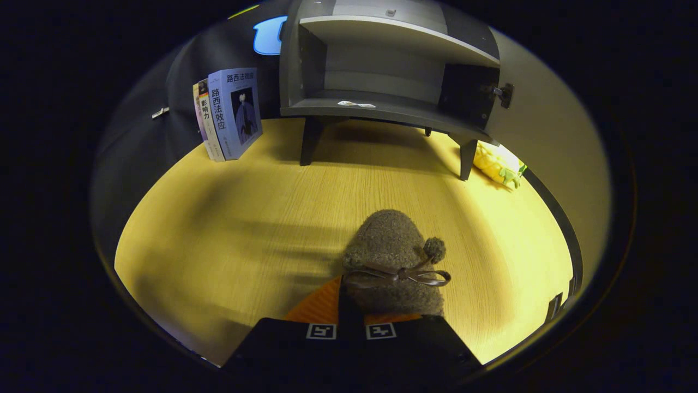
<question>In this picture, how far from the camera is the fuzzy brown shoe seen at <393, 261>?</question>
<answer>5.2 inches</answer>
<question>In this picture, how far from the camera is the worktop seen at <229, 229>?</question>
<answer>7.9 inches</answer>
<question>In this picture, how far from the camera is the open shoe cabinet seen at <381, 70>?</question>
<answer>14.1 inches</answer>
<question>In this picture, how far from the camera is the surface at <267, 285>?</question>
<answer>6.2 inches</answer>
<question>In this picture, how far from the camera is the surface at <358, 136>?</question>
<answer>16.2 inches</answer>
